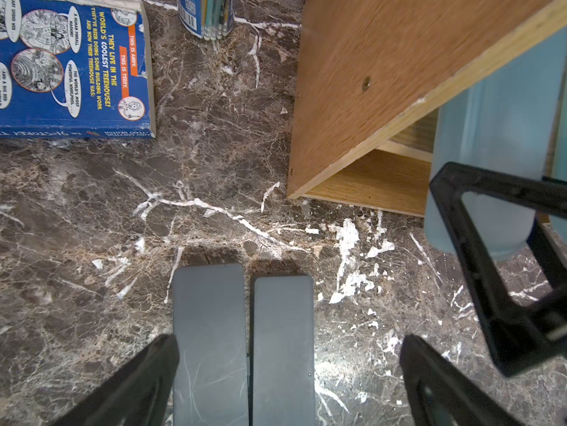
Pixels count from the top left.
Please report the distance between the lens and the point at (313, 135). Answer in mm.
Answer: 228 millimeters
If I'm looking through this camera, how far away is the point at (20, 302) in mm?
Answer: 219 millimeters
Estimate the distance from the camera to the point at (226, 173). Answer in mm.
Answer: 282 millimeters
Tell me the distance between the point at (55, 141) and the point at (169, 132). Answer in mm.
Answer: 104 millimeters
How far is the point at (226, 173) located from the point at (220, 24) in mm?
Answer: 163 millimeters
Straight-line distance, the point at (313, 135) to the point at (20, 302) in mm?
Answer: 304 millimeters
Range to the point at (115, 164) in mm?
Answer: 253 millimeters
